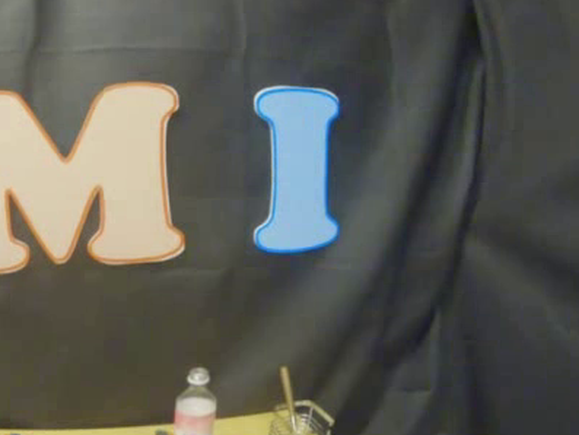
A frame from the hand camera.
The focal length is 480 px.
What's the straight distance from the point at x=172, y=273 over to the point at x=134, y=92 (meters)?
~0.329 meters
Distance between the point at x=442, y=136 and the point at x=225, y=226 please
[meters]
~0.497 meters
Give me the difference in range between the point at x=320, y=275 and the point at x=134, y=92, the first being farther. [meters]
~0.161 meters
